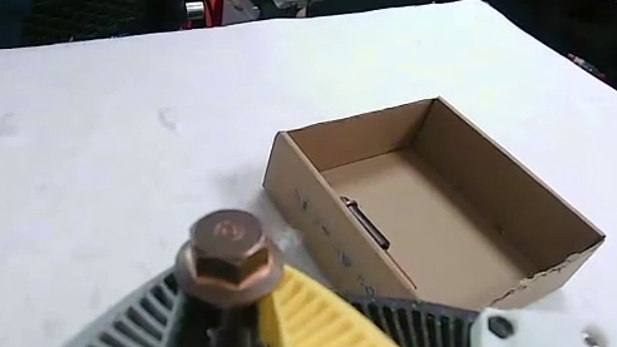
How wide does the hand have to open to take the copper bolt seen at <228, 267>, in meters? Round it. 0.02
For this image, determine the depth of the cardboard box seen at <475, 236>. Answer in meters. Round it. 0.47
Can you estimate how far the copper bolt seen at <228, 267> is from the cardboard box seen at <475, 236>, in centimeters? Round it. 41
